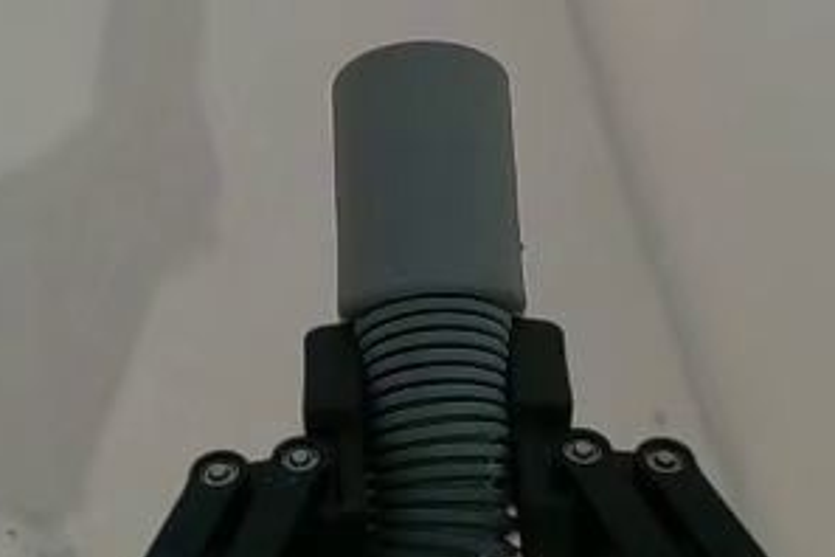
Input: How wide is the cuff located at (434,178) from the gripper's point of view?
1) 5.6 cm
2) 2.8 cm
Output: 2
Input: Give me the longest visible dimension of the cuff located at (434,178).
1) 13.6 cm
2) 3.9 cm
3) 7.3 cm
Output: 2
